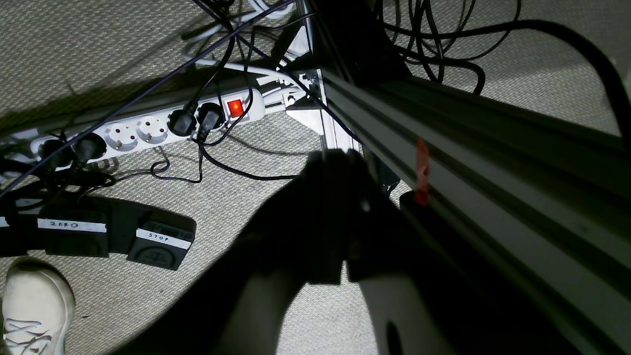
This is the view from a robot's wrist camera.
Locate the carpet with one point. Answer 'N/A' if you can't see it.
(136, 32)
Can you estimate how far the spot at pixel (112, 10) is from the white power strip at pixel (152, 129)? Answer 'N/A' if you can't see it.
0.183 metres.
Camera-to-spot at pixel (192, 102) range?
0.460 metres.
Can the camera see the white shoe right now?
Yes.
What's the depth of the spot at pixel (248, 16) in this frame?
0.476 metres.
